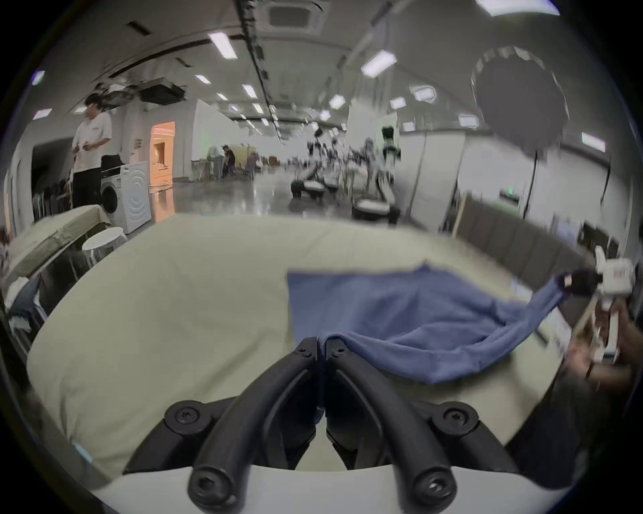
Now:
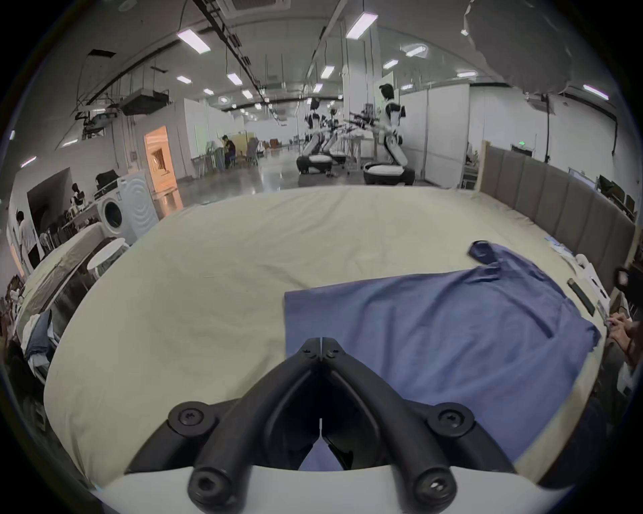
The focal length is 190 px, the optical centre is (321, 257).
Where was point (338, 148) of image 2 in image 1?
[333, 177]
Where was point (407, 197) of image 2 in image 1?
[384, 238]
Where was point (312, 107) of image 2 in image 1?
[316, 135]
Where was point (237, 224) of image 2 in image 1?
[236, 241]
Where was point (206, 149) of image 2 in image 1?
[207, 154]
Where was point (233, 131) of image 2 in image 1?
[236, 142]
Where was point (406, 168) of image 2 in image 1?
[392, 207]
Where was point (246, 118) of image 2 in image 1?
[251, 131]
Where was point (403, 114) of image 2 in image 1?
[398, 156]
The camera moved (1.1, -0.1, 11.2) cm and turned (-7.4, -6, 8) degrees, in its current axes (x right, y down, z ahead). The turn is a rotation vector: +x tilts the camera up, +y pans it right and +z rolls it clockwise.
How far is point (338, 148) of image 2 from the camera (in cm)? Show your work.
In image 1: (333, 177)
Lens distortion: too large to triangulate
Depth ≈ 471.0 cm
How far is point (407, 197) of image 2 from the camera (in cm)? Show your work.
In image 1: (384, 238)
Lens distortion: too large to triangulate
Depth ≈ 76.1 cm
